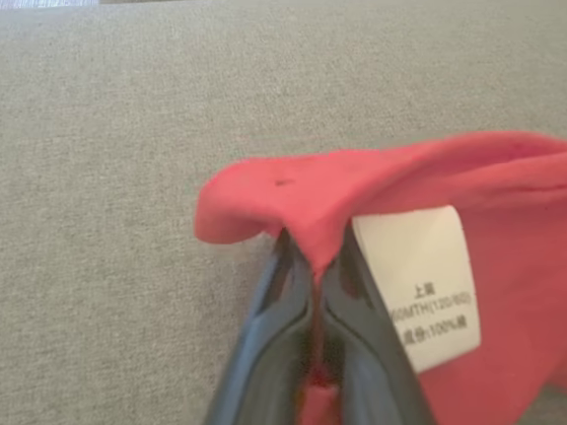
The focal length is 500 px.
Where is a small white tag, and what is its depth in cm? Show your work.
Location: (411, 240)
Edge pixels: (401, 213), (461, 354)
Span in pixels = √((461 − 401)² + (354 − 213)²) = 153 px
Actual span ≈ 3.1 cm
Depth = focal length × actual span / span in pixels = 500 × 3.1 / 153 = 10.1 cm
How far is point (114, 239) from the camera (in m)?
0.196
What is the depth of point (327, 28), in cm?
33.0
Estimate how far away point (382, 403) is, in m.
0.066
